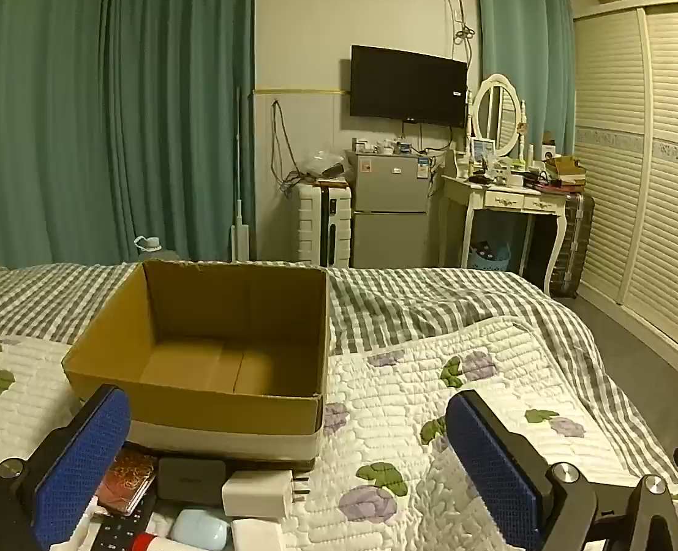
In this picture, how far from the camera is the small fridge?
Answer:
1.93 m, roughly.
camera to the black remote distance pls
Answer:
Its depth is about 0.20 m.
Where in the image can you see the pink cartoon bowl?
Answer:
I'd need a view that shows the pink cartoon bowl, and this one doesn't.
Point to a pale blue case, then give the depth in m.
Answer:
(201,530), 0.23 m
